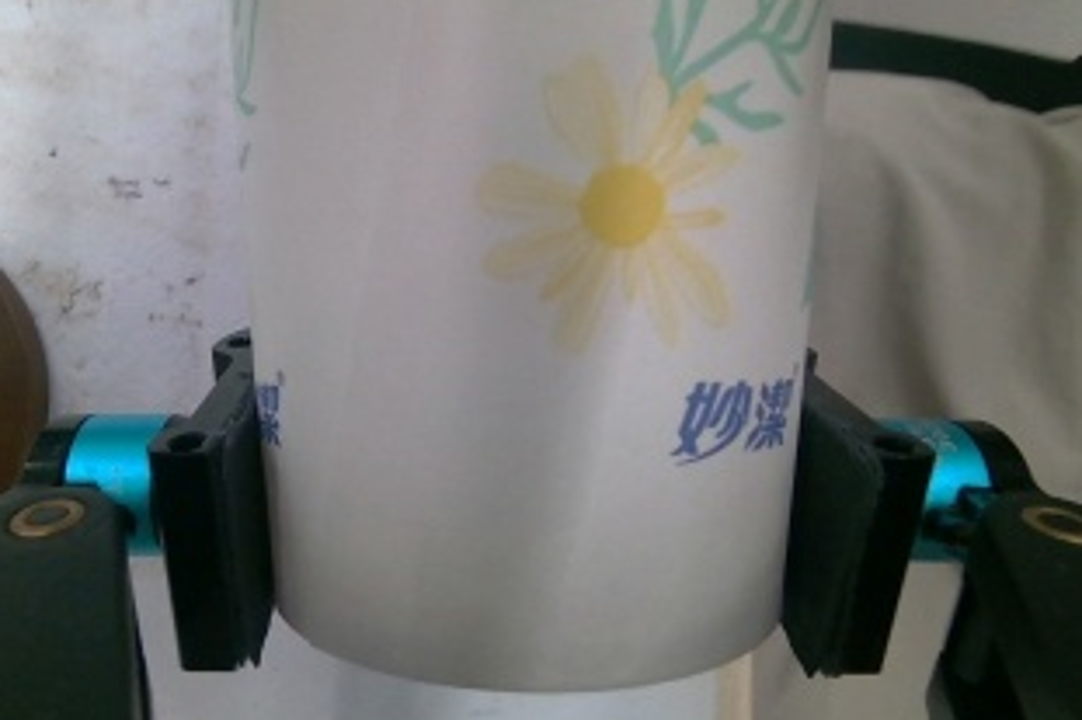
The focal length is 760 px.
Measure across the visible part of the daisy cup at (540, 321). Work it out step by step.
Actual span ~ 4.7 cm
Edges: (252, 321), (805, 321)
Apparent span = 805 - 252 = 553 px
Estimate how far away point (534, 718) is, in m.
0.194
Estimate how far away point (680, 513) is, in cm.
5.9
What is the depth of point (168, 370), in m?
0.195
